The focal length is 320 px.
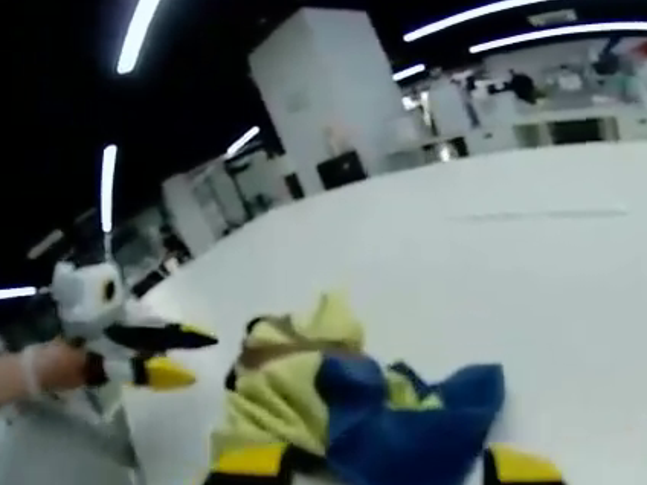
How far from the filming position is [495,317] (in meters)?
0.247

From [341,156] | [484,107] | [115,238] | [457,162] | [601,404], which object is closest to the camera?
[601,404]

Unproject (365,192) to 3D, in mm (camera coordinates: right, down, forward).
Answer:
(146, -180, 1136)

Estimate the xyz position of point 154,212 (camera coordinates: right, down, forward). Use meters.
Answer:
(-3.182, -0.674, 5.433)

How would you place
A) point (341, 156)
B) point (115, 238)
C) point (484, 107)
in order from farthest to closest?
point (115, 238), point (341, 156), point (484, 107)

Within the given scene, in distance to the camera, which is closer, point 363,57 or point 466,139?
point 466,139

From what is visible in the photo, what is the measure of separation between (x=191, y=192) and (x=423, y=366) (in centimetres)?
624.1

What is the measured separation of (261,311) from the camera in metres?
0.509

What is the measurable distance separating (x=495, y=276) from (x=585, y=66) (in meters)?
6.523

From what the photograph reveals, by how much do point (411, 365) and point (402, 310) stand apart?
0.299ft

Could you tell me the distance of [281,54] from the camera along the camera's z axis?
2.990 m

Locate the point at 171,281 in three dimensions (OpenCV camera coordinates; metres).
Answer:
(-0.734, 0.155, 1.408)

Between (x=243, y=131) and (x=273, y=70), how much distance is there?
254.8 cm

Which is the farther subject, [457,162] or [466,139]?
[466,139]

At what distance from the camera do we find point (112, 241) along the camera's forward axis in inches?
195.71

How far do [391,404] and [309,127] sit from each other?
3.250 meters

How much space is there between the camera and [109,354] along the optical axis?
265mm

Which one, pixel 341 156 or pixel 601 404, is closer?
pixel 601 404

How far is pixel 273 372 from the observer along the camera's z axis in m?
0.200

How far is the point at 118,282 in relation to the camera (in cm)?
32.0

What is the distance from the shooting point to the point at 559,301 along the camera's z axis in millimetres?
223

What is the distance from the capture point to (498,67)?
4861 millimetres

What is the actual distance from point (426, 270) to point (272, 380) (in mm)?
261
